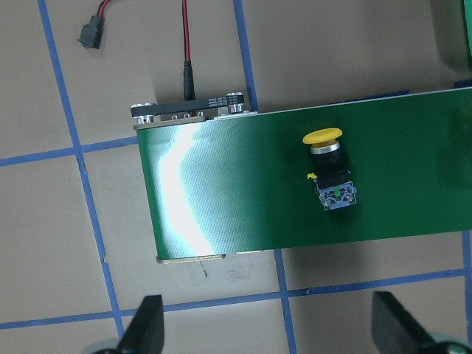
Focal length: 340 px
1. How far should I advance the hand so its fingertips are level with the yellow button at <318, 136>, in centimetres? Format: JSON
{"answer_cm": 20.0}
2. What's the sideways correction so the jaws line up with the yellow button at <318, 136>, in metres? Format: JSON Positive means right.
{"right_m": 0.069}
